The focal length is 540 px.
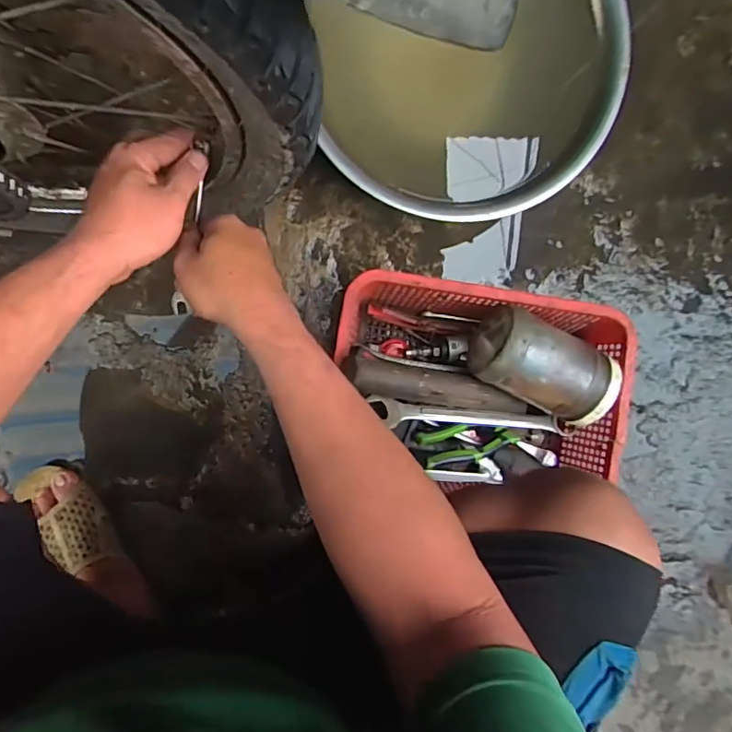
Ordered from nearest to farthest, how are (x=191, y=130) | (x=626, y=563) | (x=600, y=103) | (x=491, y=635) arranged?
(x=491, y=635) → (x=626, y=563) → (x=191, y=130) → (x=600, y=103)

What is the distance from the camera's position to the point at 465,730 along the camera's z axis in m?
0.25

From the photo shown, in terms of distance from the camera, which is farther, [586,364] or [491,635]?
[586,364]

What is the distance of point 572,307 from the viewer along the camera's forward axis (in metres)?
0.64

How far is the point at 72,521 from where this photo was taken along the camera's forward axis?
60.4 cm

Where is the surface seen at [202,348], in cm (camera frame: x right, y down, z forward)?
(-20.5, -2.1, 66.9)

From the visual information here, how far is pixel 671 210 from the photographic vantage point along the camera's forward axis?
749 millimetres

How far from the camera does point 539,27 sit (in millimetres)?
625

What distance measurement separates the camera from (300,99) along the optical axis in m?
0.33

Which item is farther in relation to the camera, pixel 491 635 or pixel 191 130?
pixel 191 130

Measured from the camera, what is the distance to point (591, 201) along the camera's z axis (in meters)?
0.72

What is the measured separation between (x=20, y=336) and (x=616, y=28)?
655 millimetres

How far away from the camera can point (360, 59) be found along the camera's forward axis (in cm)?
68.0

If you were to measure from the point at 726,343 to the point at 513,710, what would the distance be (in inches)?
26.76

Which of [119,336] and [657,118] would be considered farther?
[657,118]

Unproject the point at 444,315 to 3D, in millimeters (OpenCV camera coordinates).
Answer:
(98, -63, 688)

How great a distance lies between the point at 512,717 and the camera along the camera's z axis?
25.2 centimetres

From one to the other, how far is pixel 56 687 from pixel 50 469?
1.078 feet

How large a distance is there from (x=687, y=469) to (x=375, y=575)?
1.973ft

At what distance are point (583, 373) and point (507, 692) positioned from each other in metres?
0.41

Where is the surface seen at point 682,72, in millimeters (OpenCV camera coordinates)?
(414, -385, 735)

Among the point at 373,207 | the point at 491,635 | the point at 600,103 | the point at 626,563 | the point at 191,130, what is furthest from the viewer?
the point at 373,207

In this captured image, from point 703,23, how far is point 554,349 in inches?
20.71
